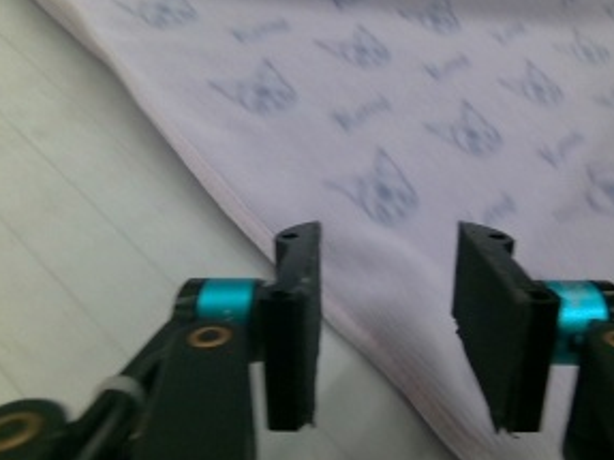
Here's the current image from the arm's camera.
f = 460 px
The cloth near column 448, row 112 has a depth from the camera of 0.176 m.
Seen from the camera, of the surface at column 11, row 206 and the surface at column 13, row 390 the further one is the surface at column 11, row 206.
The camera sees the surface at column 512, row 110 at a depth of 0.184 m.
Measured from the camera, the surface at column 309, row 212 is 0.128 m away.
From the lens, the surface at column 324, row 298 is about 0.106 m away.
